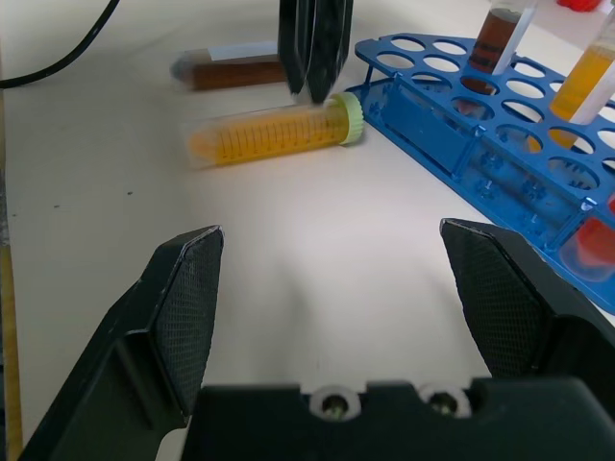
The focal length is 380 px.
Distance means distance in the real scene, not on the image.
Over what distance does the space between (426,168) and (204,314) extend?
0.691 ft

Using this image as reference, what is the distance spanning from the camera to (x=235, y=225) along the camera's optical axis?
0.196 m

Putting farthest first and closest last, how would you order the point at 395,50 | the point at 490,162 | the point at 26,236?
the point at 395,50, the point at 490,162, the point at 26,236

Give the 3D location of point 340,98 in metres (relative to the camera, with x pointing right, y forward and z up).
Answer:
(0.025, 0.245, 0.084)

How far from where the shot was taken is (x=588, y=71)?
0.223 metres

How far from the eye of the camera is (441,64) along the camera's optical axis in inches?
12.06

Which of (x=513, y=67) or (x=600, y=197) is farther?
(x=513, y=67)

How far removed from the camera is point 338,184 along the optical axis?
231 millimetres

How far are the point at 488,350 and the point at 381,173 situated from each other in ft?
0.579

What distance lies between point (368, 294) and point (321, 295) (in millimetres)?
23

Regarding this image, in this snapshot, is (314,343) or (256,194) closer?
(314,343)

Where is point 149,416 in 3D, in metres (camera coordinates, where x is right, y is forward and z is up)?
(-0.026, 0.065, -0.032)

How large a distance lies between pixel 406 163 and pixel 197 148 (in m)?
0.137

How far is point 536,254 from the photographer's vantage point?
72 mm

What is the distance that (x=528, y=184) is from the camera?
8.40 inches

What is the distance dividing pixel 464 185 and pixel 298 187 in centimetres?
10.7

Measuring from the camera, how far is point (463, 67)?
10.77 inches

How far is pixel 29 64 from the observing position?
0.878ft

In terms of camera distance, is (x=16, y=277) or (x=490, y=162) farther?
(x=490, y=162)

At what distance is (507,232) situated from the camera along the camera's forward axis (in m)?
0.079

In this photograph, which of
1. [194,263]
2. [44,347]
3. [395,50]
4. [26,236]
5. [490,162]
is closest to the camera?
[194,263]

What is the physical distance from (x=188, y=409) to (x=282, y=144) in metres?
0.183

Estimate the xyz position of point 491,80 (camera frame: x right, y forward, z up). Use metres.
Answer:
(0.133, 0.265, 0.104)
